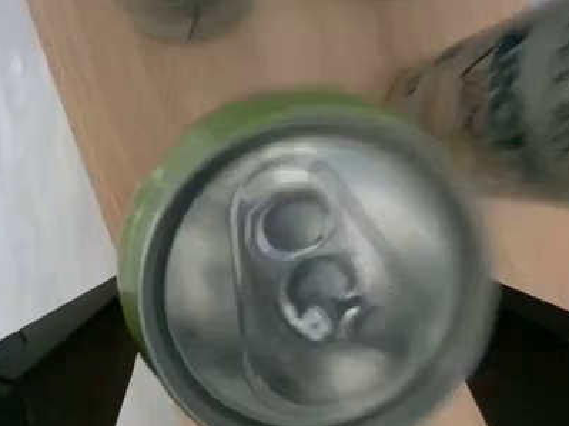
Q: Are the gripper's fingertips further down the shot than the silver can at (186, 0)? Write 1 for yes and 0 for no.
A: 1
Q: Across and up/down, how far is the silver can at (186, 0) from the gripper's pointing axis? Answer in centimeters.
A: 3.1 to the left, 7.0 up
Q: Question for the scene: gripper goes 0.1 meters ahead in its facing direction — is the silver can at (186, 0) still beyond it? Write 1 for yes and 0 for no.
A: 0
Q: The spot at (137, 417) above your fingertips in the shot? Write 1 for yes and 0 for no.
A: 0
